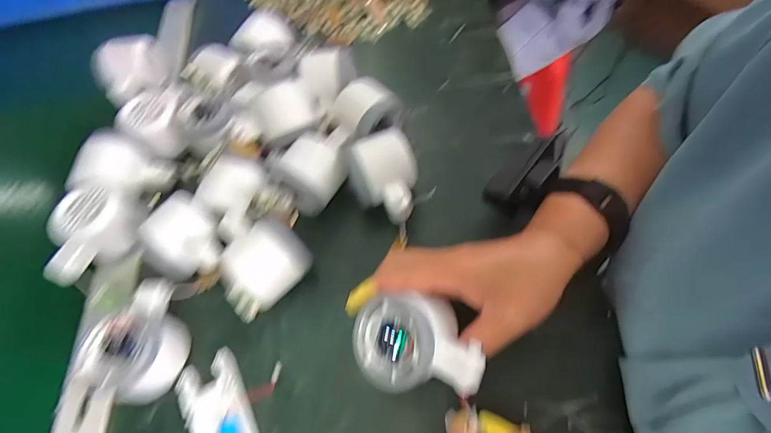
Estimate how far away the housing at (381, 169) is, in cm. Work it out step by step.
Opposite edges: (393, 126), (393, 224)
Actual size ~ 8.9 cm
Size in the image = 224 - 126 = 98 px
Focal length ~ 390 px
Depth = focal length * actual size / size in the image = 390 * 8.9 / 98 = 35.4 cm
